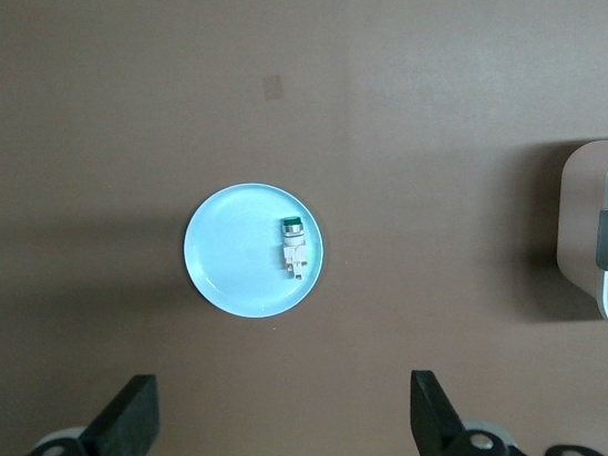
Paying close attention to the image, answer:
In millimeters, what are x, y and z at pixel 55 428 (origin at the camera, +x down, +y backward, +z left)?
(299, -646, 368)

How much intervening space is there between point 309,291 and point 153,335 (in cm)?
23.1

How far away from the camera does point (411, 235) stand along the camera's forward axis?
58.3 centimetres

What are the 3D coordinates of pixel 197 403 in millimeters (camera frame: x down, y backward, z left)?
(258, -636, 156)

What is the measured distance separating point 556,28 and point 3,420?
939mm

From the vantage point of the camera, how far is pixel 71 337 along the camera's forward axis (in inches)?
24.25

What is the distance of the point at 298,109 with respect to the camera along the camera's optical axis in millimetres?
550

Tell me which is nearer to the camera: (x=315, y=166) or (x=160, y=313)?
(x=315, y=166)

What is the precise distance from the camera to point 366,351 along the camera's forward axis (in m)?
0.62

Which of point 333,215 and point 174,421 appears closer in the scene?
point 333,215

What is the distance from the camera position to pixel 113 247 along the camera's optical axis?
23.17 inches

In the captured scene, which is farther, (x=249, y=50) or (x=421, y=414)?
(x=249, y=50)

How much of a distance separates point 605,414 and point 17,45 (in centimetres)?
96.4

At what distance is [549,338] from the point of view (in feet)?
2.01

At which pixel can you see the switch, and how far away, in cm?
(294, 247), 55.5 cm

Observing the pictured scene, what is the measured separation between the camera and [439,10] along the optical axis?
0.52 metres

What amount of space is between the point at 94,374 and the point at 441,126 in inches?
23.52

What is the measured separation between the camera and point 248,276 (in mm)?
591
